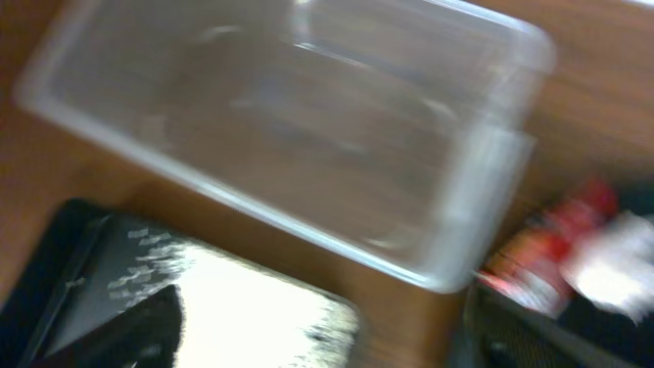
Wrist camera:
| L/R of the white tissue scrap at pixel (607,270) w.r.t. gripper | Right |
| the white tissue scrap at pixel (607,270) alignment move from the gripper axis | Right by 19.6 centimetres, then down by 8.3 centimetres |
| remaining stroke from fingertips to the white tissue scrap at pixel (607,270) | 11.0 centimetres |
